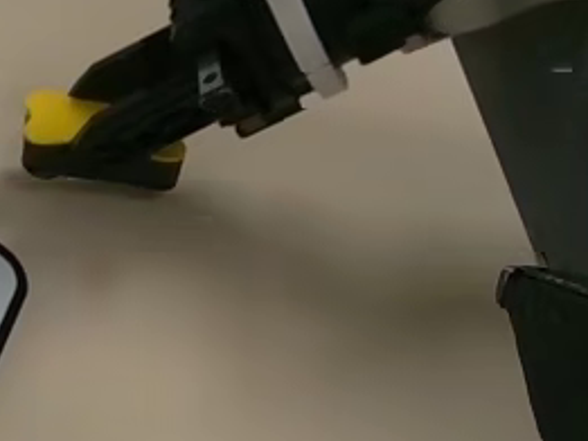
I want to know how far the surface at (577, 295) is from the camera.
Options: 17.5 centimetres | 9.5 centimetres | 5.2 centimetres
9.5 centimetres
Distance of the eraser near (52, 122) from camera < 28 centimetres?
Options: Yes | No
No
If you measured from the camera, how much farther would the surface at (129, 174) be than the surface at (127, 331)?
Options: 6.2 centimetres | 2.7 centimetres | 4.1 centimetres | 1.8 centimetres
6.2 centimetres
Of the surface at (546, 307) and the surface at (107, 257), is the latter farther from the camera?
Options: Yes | No
Yes
Does the surface at (562, 356) appear deeper in the image than the surface at (28, 136)?
Options: Yes | No
No
What is the Euclidean distance between the surface at (28, 136) and the eraser near (52, 122)?
Options: 1.2 centimetres | 4.6 centimetres | 2.4 centimetres | 8.9 centimetres
1.2 centimetres
